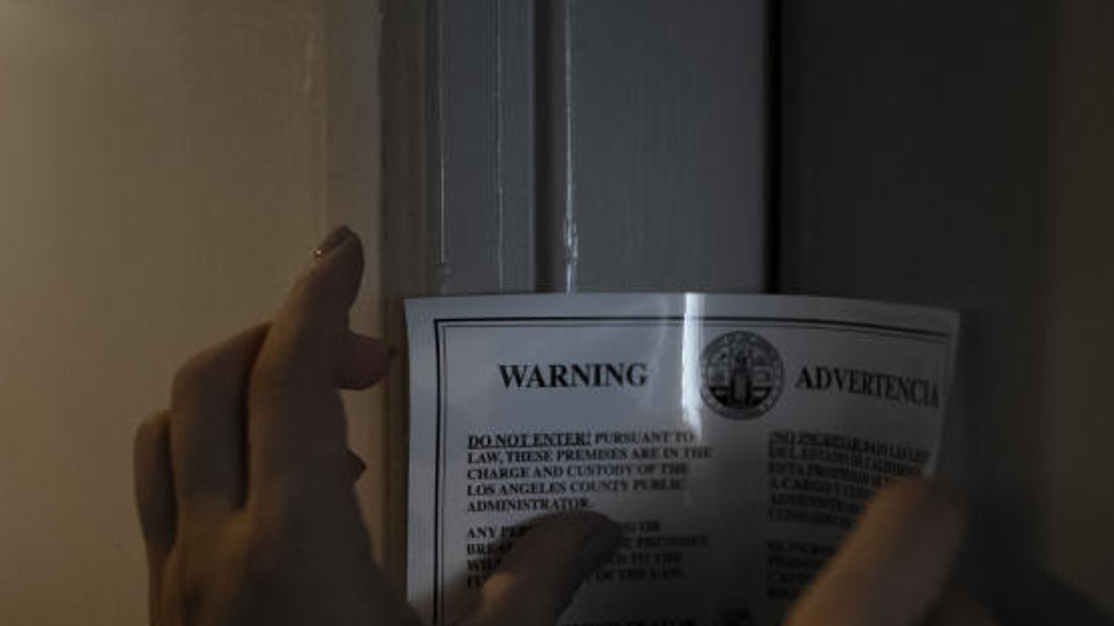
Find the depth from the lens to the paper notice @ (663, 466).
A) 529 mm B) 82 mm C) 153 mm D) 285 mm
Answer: A
